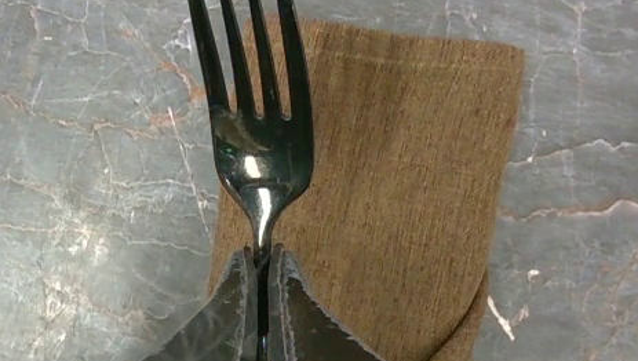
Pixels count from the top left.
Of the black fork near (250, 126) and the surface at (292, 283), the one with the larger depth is the black fork near (250, 126).
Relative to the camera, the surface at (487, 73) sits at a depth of 0.212 m.
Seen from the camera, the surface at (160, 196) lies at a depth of 0.208 m.
